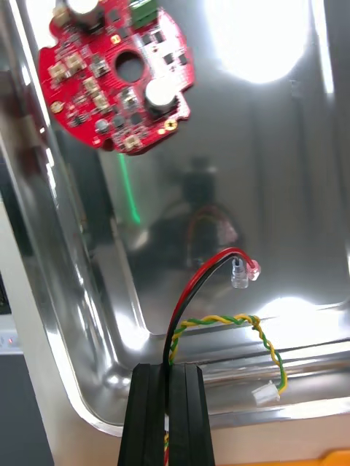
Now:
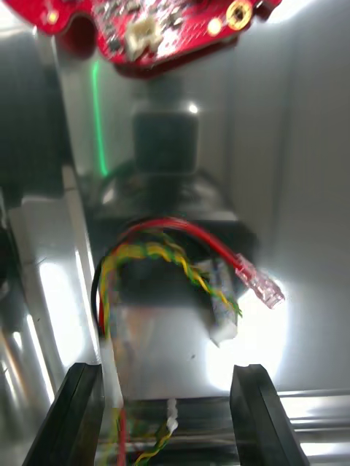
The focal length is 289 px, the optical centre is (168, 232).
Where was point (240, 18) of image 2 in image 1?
[172, 126]
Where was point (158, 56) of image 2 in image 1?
[139, 147]
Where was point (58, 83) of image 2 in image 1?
[100, 164]
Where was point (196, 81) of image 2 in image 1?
[161, 152]
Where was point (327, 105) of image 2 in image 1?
[225, 151]
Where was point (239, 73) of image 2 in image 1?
[180, 145]
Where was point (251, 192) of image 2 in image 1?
[199, 199]
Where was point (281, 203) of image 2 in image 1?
[216, 202]
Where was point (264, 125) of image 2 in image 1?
[197, 166]
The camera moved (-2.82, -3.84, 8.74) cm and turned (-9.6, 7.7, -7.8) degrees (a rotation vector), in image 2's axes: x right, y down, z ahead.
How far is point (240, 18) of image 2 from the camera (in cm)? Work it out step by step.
Match in image 1: (172, 126)
Lens distortion: too large to triangulate
Estimated depth ≈ 7.3 cm
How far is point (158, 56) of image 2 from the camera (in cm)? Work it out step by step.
Match in image 1: (139, 147)
Lens distortion: small
With the camera's turn undone = (139, 147) rotated by (9.6, -7.7, 7.8) degrees = (112, 82)
Parallax in x = 112 − 158 = -46 px
Pixels from centre = 112 − 168 = -56 px
Depth = (focal length × move right − pixels from centre × move ahead) ÷ parallax = (289 × (-2.82) − (-56) × 8.74) ÷ (-46) = (-814.98 − (-489.44)) ÷ (-46) = -325.54 ÷ (-46) = 7.1 cm
